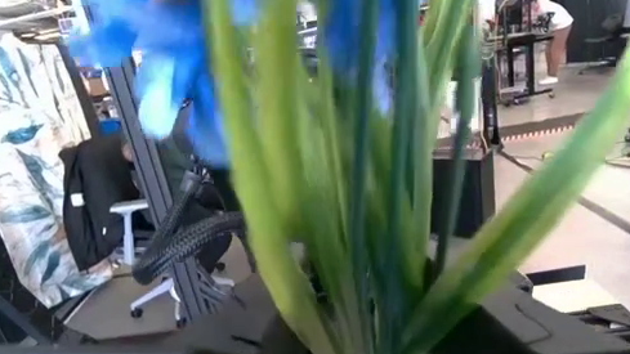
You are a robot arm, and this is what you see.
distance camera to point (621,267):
2.3 meters
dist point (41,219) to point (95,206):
0.6 meters
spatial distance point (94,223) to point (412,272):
3.0 meters
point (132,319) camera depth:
2.8 meters
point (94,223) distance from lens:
2.7 meters
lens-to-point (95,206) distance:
2.7 meters
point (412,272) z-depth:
0.1 meters
